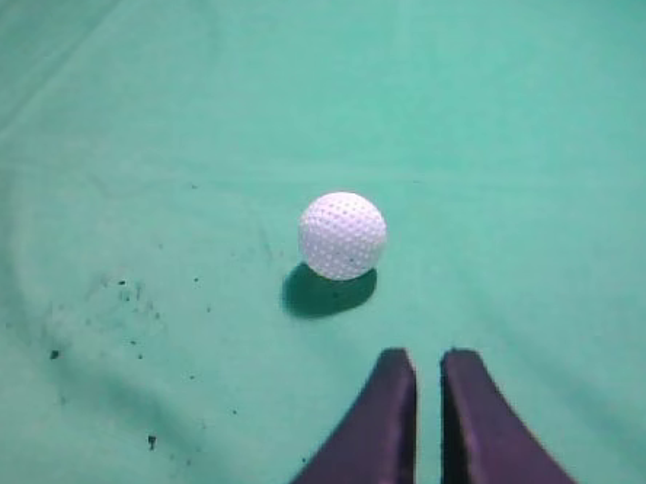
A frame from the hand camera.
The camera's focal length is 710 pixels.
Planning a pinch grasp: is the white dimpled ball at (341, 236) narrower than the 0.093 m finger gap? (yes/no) yes
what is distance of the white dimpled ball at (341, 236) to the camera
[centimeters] 31.2
